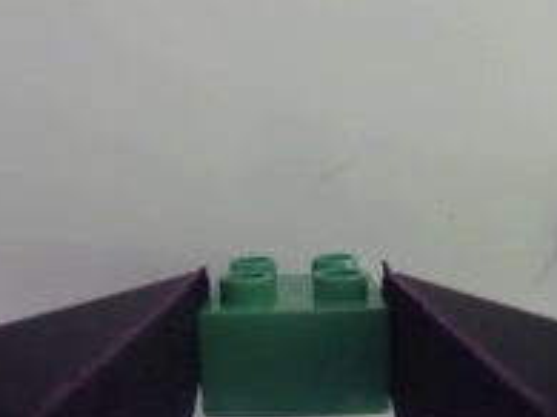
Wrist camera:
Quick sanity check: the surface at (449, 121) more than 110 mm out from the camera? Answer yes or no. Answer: yes
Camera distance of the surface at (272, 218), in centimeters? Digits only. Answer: 15.6
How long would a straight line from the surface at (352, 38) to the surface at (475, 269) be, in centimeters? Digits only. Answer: 6.5
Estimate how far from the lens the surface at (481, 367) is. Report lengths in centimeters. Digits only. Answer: 6.3
